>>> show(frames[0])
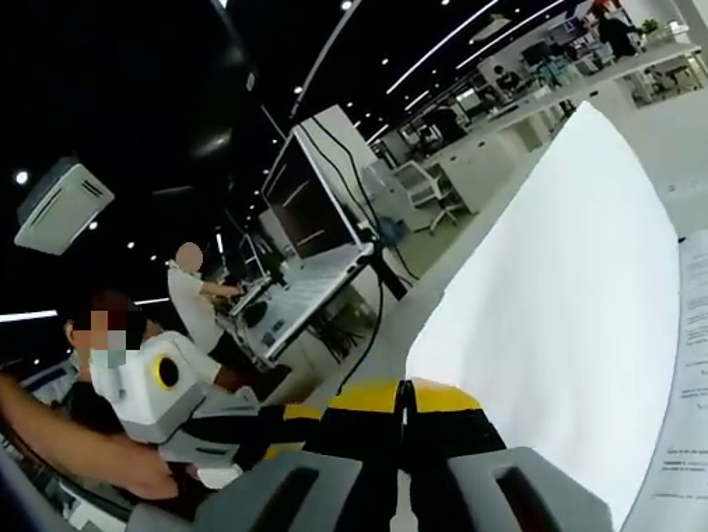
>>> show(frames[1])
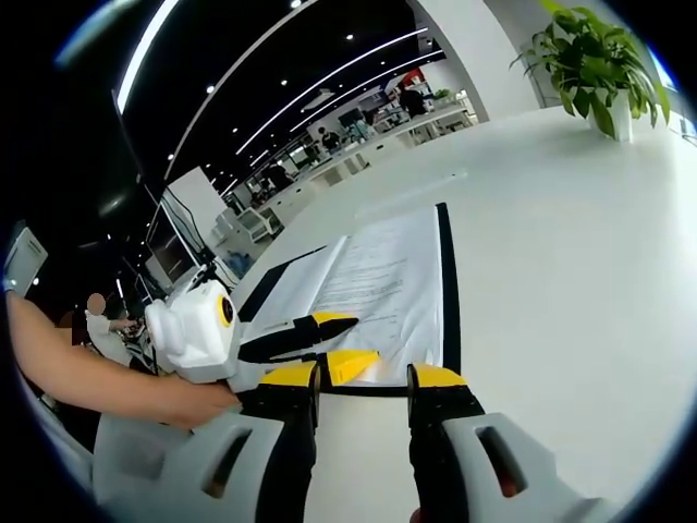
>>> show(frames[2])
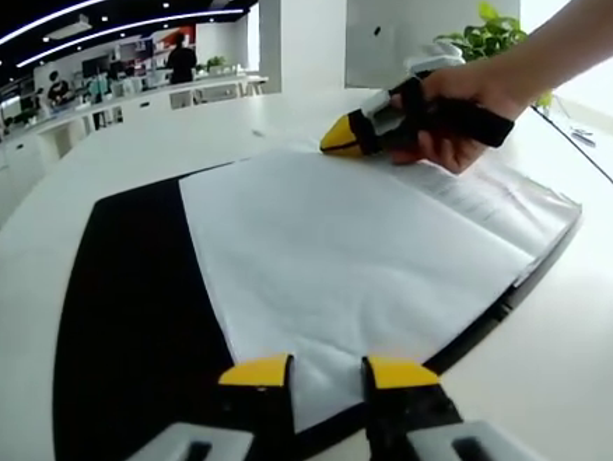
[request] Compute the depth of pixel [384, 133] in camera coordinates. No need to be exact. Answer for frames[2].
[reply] 0.3 m.
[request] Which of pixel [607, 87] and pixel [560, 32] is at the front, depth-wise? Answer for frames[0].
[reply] Pixel [607, 87].
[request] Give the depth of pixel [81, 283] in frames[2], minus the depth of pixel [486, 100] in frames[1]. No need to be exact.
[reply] -1.6 m.
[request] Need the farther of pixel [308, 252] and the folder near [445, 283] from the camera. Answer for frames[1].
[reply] Pixel [308, 252].
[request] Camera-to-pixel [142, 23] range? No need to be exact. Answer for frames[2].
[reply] 4.6 m.
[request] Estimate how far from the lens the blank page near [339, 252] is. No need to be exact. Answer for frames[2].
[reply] 0.2 m.
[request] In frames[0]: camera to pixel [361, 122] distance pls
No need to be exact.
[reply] 5.2 m.
